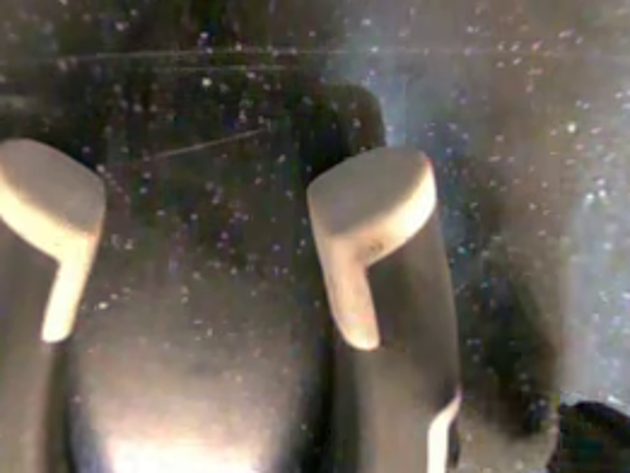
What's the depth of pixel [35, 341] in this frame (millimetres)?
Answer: 79 millimetres
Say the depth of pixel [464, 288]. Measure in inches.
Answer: 4.0 inches
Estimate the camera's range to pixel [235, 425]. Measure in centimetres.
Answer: 10.4 centimetres
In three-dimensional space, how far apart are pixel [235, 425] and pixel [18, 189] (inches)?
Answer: 1.8 inches
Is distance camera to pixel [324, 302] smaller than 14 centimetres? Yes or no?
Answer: Yes
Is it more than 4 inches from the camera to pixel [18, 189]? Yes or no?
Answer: No
